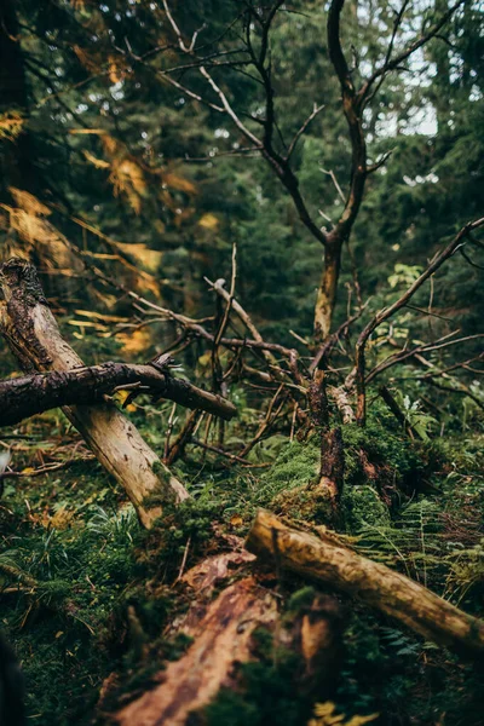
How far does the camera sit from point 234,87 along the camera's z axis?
9.90m

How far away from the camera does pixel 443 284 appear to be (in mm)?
7566

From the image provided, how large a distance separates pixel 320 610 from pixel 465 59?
869cm

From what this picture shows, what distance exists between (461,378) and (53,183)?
979cm

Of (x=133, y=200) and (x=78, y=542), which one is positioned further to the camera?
(x=133, y=200)

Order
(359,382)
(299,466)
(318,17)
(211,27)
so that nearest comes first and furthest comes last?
(299,466) → (359,382) → (211,27) → (318,17)

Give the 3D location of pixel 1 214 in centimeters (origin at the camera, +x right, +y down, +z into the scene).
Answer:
(-380, -235, 654)

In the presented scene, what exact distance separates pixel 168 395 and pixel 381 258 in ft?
34.3

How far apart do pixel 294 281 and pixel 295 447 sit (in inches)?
368

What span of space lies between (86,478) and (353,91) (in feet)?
18.3

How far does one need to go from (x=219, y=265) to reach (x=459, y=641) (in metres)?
10.0

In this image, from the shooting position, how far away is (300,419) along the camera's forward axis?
3801 millimetres

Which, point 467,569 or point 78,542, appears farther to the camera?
point 78,542

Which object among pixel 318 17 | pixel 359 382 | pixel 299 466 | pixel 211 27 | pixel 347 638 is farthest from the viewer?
pixel 318 17

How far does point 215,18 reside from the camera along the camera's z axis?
8.34 meters

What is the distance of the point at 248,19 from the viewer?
439 centimetres

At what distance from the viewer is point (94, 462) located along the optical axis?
4.55 metres

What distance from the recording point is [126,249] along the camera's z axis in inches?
327

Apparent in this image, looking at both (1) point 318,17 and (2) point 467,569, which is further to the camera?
(1) point 318,17

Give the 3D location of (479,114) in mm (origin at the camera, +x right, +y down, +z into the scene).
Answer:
(4062, -4248, 7055)

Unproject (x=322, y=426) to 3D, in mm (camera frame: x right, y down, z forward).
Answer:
(644, 508, 3303)

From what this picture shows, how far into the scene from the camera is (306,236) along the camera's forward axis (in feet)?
48.4

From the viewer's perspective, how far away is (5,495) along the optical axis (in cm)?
430
